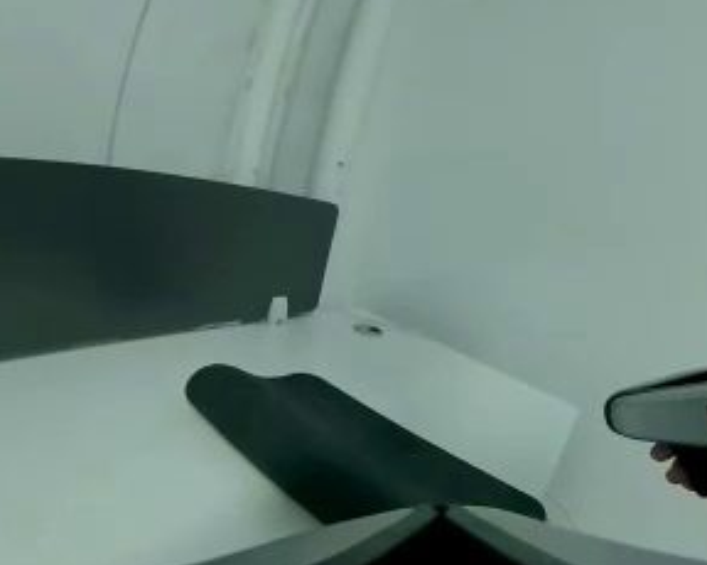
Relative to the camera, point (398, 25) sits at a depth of 885 millimetres.
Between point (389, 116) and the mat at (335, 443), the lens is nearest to the mat at (335, 443).
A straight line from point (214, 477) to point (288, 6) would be 713 millimetres long.
